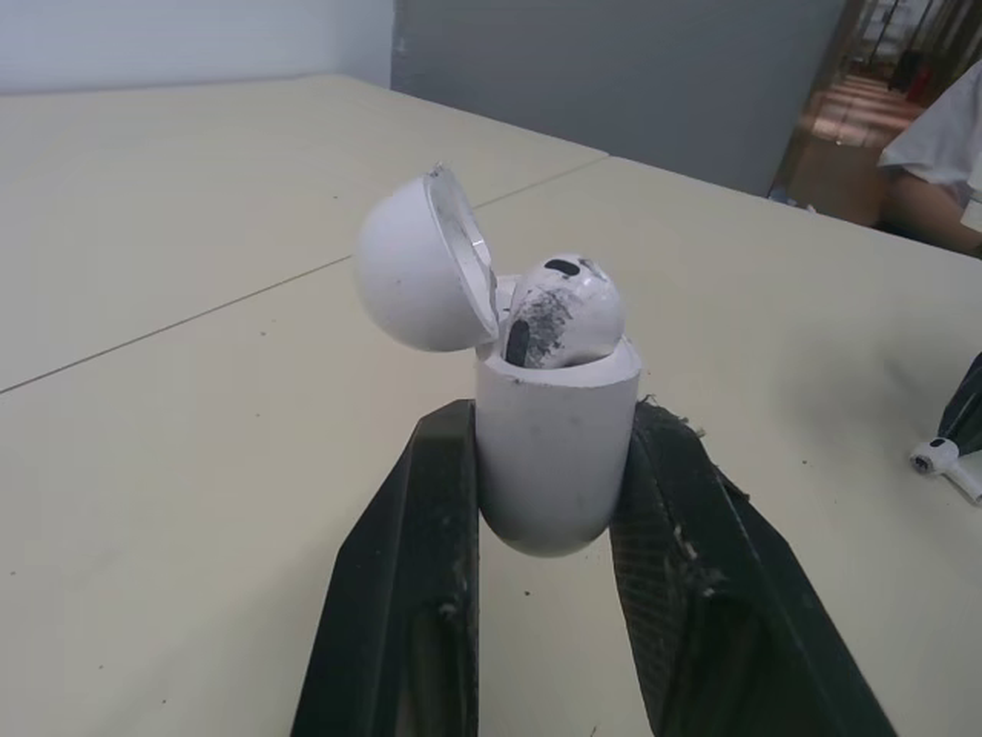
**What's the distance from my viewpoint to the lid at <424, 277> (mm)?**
67 millimetres

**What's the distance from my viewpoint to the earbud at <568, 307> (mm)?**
70 millimetres

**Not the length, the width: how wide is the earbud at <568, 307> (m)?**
0.014 metres

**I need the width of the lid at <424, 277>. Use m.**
0.016 metres

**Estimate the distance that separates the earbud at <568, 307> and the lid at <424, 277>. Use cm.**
1.7 centimetres

